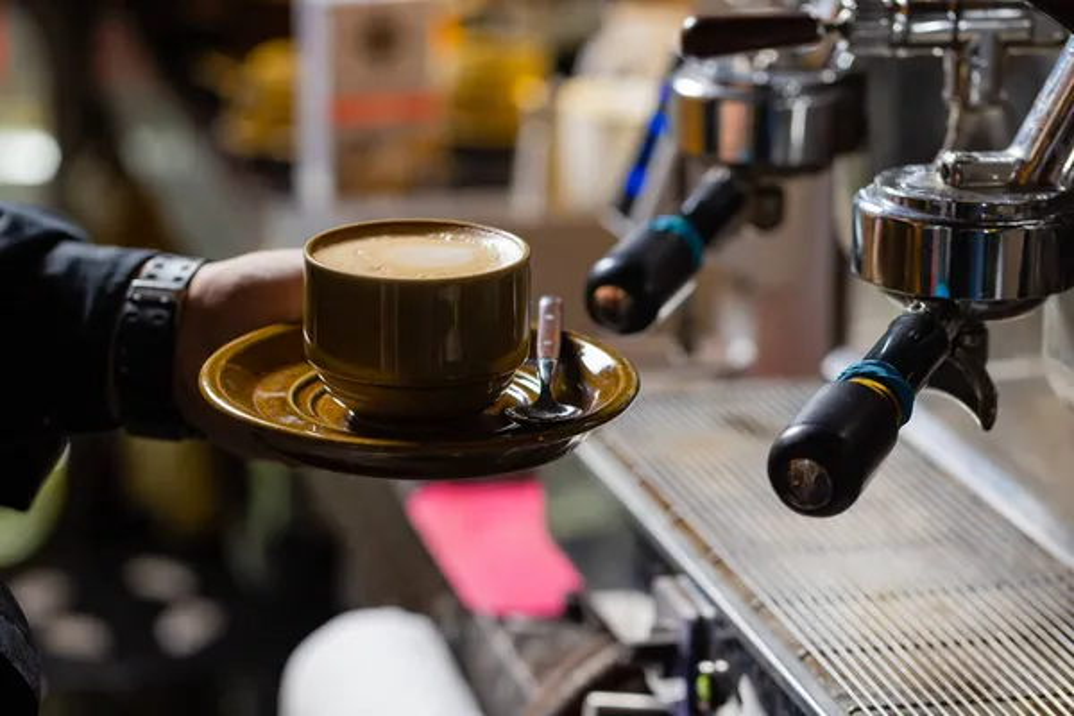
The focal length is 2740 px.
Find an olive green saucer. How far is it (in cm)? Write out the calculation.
Location: (405, 451)
Edge pixels: (204, 394), (616, 416)
Size in the image = √((616 − 204)² + (416 − 394)²) = 413 px
Real size ≈ 14.1 cm
Depth = focal length × real size / size in the image = 2740 × 14.1 / 413 = 93.5 cm
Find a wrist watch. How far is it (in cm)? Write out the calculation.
Location: (153, 348)
Edge pixels: (144, 435), (160, 255)
Size in the image = √((160 − 144)² + (435 − 255)²) = 181 px
Real size ≈ 7.6 cm
Depth = focal length × real size / size in the image = 2740 × 7.6 / 181 = 115.0 cm
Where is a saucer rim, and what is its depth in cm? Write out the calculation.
Location: (414, 443)
Edge pixels: (203, 396), (625, 410)
Size in the image = √((625 − 203)² + (410 − 396)²) = 422 px
Real size ≈ 14.5 cm
Depth = focal length × real size / size in the image = 2740 × 14.5 / 422 = 94.1 cm
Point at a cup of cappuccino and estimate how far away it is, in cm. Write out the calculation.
Location: (416, 317)
Edge pixels: (305, 319), (528, 314)
Size in the image = √((528 − 305)² + (319 − 314)²) = 223 px
Real size ≈ 7.6 cm
Depth = focal length × real size / size in the image = 2740 × 7.6 / 223 = 93.4 cm
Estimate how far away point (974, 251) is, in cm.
93.3
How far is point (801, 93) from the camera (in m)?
1.132
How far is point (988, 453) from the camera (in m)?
1.139
